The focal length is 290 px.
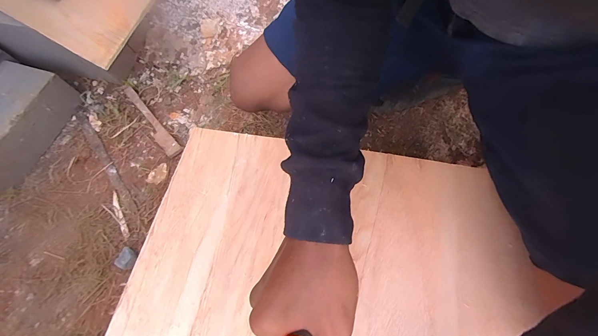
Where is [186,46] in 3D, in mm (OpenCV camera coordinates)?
(-308, -332, 781)

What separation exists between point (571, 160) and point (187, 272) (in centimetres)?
45.9

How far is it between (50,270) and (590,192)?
0.883 m

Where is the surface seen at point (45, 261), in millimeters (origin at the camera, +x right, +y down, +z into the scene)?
(-534, 197, 603)

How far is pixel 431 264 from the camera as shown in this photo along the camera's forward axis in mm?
349

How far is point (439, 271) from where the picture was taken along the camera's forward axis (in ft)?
1.134

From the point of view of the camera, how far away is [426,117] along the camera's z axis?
24.81 inches

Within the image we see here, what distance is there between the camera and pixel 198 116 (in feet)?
2.318

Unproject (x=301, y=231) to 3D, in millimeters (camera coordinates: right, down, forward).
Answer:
(2, 48, 215)

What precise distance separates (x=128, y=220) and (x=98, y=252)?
3.21 inches

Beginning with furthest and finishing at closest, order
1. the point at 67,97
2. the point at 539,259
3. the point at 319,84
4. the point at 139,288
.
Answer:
the point at 67,97 > the point at 139,288 > the point at 539,259 > the point at 319,84

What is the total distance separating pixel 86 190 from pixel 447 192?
0.753 m

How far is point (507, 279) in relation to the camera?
0.335 metres

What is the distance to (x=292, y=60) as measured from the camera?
476 mm

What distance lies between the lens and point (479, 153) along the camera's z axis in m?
0.578

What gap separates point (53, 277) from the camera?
1.918 ft

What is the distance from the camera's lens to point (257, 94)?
1.619ft

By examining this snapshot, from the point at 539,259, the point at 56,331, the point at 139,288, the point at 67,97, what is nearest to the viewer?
the point at 539,259

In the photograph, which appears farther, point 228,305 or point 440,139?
point 440,139

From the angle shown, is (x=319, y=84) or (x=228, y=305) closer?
(x=319, y=84)

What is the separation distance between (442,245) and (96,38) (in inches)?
27.80

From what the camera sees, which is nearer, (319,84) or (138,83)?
(319,84)

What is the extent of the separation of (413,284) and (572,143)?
0.233 meters
